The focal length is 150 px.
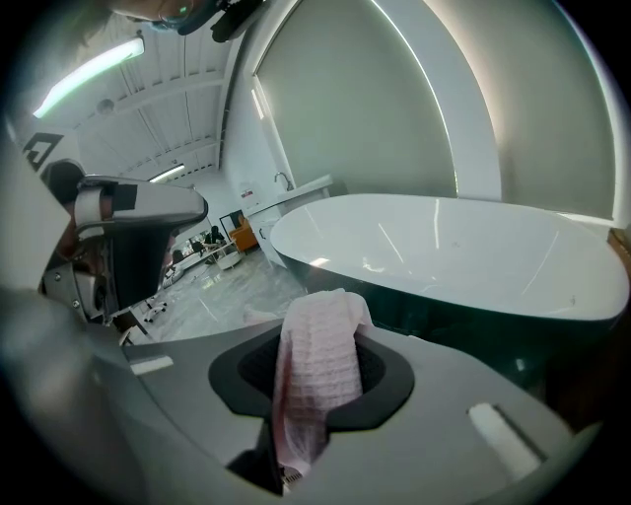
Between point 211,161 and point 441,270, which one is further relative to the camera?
point 211,161

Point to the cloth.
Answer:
(315, 376)

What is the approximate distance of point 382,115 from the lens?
2.242 feet

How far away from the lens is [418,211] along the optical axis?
0.658m

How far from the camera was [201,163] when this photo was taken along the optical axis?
355.2 cm

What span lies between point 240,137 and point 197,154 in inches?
86.85

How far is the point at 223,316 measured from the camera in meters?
1.274

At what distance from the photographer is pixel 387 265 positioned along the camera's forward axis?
0.801 m

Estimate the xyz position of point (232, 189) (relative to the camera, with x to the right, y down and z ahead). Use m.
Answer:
(-2.502, -1.729, 4.021)

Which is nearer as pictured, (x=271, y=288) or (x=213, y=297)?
(x=271, y=288)

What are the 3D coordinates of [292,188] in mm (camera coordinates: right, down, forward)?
(-230, -593, 1456)

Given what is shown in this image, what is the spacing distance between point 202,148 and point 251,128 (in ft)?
6.938

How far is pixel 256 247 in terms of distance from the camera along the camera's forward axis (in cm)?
325.9

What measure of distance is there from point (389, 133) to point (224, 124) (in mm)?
3282

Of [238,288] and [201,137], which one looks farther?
[201,137]

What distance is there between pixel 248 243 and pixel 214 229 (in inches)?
47.53

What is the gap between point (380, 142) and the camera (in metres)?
0.793

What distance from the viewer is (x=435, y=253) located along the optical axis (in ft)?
2.051
